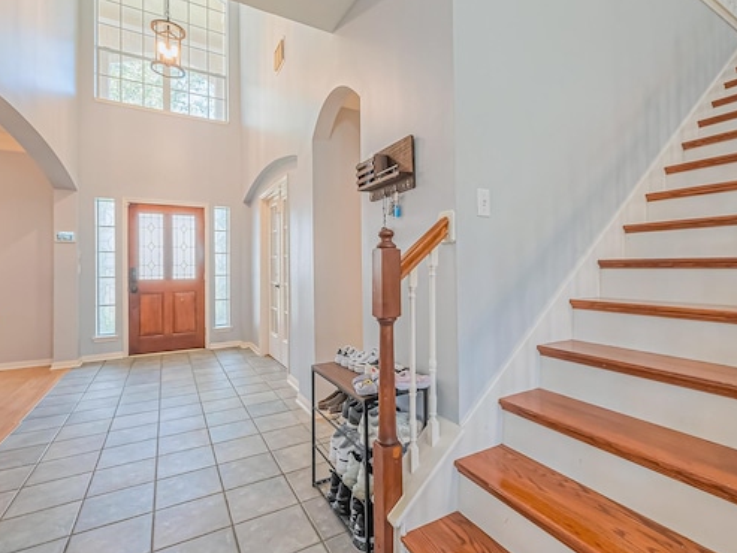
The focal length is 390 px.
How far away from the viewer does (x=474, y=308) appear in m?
1.62

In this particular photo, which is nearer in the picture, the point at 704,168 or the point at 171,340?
the point at 704,168

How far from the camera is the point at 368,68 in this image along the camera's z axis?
7.33 feet

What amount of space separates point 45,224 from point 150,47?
2.89 meters

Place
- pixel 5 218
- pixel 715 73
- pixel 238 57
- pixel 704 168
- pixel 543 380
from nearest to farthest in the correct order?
pixel 543 380, pixel 704 168, pixel 715 73, pixel 5 218, pixel 238 57

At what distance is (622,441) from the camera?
1224 millimetres

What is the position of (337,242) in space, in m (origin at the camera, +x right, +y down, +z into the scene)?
(-0.25, -0.29, 3.27)

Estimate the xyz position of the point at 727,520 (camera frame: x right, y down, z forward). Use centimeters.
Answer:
(94, 63, 98)

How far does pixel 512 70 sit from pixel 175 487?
9.05 ft

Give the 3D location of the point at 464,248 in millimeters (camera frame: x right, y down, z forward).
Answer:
(405, -119, 1602)

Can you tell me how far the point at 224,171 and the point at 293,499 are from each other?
16.8ft

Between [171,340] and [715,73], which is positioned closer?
[715,73]

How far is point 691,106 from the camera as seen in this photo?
2.48 metres

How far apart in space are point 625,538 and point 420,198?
140cm

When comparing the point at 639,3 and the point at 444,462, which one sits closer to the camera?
the point at 444,462

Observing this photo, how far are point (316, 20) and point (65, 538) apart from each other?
3.11 metres

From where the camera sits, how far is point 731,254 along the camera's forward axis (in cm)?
167

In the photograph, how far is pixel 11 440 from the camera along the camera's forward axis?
9.65 feet

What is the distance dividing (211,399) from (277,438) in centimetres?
117

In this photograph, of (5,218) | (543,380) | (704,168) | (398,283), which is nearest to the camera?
(398,283)

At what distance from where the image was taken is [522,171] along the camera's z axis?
1761 millimetres

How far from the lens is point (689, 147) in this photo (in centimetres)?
230

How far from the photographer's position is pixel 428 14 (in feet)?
5.61
